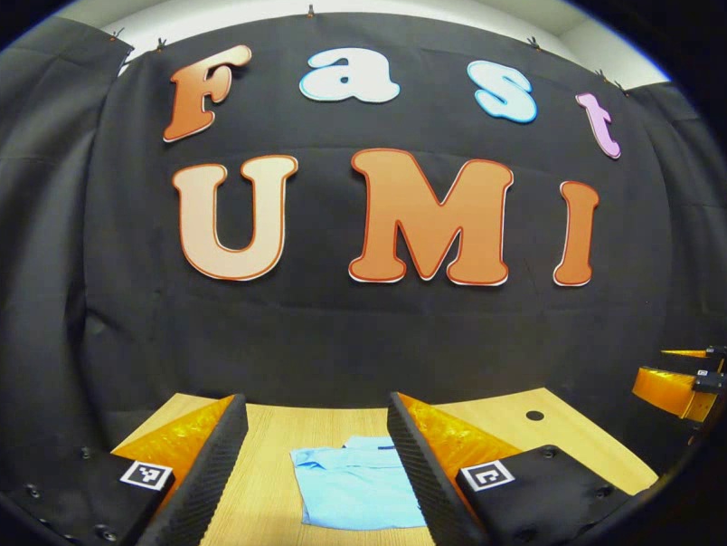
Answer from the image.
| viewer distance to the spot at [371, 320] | 657mm |
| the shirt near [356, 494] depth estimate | 360mm |
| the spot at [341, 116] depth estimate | 591mm |
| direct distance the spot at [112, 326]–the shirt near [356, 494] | 749mm |
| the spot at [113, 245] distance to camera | 552mm |
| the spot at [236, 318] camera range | 631mm |
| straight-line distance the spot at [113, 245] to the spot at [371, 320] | 714mm |
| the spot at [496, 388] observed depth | 690mm |
